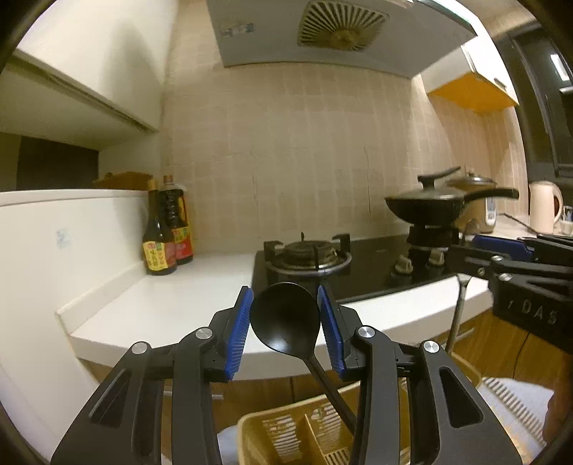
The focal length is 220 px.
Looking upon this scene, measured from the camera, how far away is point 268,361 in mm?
237

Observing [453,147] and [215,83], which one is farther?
[453,147]

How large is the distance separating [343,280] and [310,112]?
650 mm

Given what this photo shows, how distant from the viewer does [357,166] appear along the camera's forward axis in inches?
31.39

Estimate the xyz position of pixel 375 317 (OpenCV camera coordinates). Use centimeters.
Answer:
(12.6, 11.4, 28.2)

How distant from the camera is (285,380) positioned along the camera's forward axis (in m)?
0.267

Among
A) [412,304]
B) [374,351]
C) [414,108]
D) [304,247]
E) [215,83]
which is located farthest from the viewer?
[414,108]

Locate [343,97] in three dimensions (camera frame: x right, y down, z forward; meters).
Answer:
(0.230, -0.569, 0.745)

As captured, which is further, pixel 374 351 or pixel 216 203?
pixel 216 203

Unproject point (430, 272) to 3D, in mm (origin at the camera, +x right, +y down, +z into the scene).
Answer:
(295, 72, 378)

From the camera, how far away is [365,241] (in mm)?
709

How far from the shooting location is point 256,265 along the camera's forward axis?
0.568 meters

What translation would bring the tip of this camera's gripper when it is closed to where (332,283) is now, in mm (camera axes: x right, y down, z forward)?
(89, 54, 278)

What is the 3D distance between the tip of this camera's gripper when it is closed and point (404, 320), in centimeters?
22.1

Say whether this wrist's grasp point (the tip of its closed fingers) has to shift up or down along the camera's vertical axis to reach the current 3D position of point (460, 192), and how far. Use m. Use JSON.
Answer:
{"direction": "up", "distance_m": 0.158}

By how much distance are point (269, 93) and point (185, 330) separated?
822mm

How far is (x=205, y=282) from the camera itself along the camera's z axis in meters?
0.480

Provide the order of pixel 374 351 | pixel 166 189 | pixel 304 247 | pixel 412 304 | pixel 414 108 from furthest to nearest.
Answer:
pixel 414 108 > pixel 166 189 > pixel 304 247 > pixel 412 304 > pixel 374 351

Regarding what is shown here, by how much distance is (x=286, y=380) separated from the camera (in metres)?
0.268

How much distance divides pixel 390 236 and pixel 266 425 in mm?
760

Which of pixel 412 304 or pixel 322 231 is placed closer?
pixel 412 304

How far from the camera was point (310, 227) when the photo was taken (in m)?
0.818

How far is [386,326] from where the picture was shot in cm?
25.6

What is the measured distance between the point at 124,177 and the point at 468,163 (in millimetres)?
1556

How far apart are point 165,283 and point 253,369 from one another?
1.190 ft

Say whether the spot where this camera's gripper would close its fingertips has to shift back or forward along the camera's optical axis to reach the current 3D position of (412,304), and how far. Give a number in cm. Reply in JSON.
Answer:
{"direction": "forward", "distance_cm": 16.3}

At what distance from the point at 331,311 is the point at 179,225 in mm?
643
